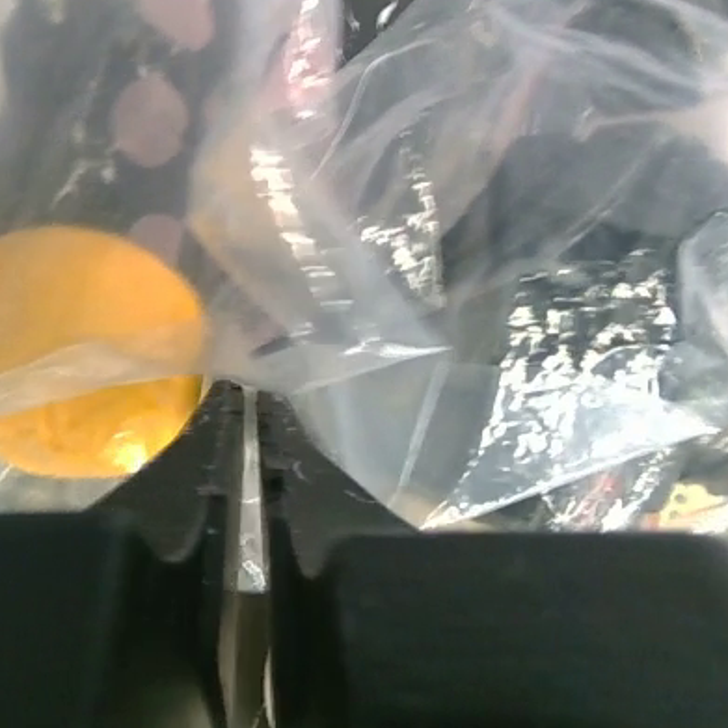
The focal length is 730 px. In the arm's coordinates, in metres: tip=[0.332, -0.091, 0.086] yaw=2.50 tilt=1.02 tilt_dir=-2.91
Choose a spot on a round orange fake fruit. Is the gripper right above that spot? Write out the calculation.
Round orange fake fruit: at (43, 291)
Where the gripper would land: (167, 375)
Offset right in the image ≈ -0.015 m
Offset up in the image ≈ 0.019 m
Image right, in the arm's axes = (cos(yaw), sin(yaw)) = (cos(2.50), sin(2.50)) = (-0.801, 0.598)
Image up, in the arm's axes = (-sin(yaw), cos(yaw)) = (-0.598, -0.801)
Move = offset right * image right + offset up * image up = -0.015 * (-0.801, 0.598) + 0.019 * (-0.598, -0.801) = (0.001, -0.024) m
Goal = tip + move = (0.332, -0.091) + (0.001, -0.024) = (0.333, -0.115) m
Length of the move = sqrt(0.001^2 + (-0.024)^2) = 0.024 m
Lined up (within 0.02 m)? 0.024 >= 0.02, so no
